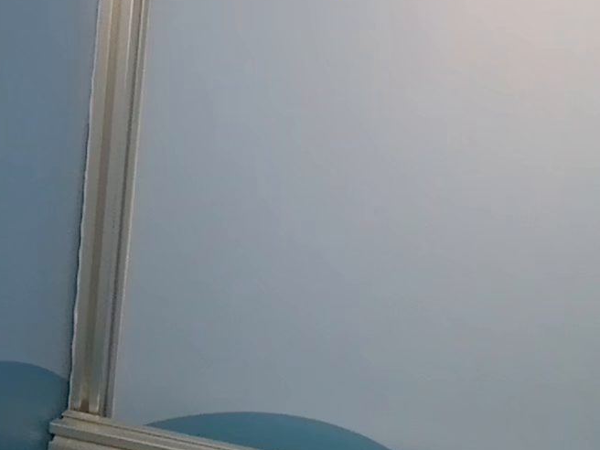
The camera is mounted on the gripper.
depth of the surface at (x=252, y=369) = 635 mm
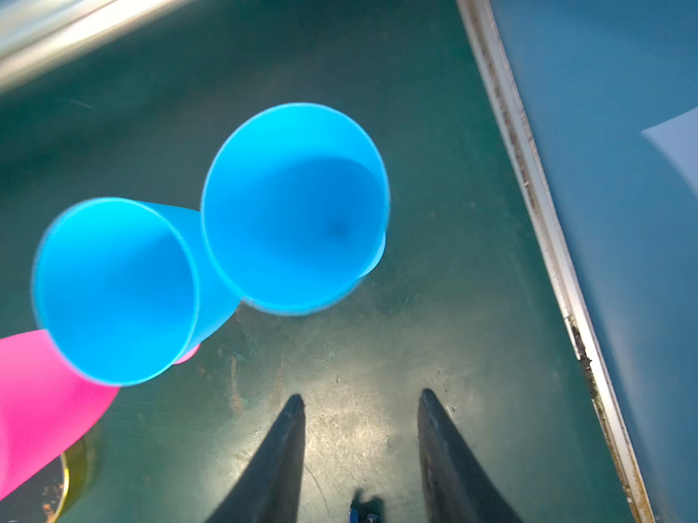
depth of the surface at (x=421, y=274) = 287 mm
